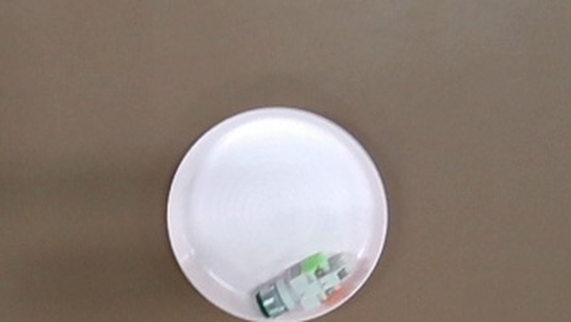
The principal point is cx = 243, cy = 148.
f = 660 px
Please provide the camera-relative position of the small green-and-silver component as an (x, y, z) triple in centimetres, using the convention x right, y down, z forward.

(5.1, 11.1, 54.6)

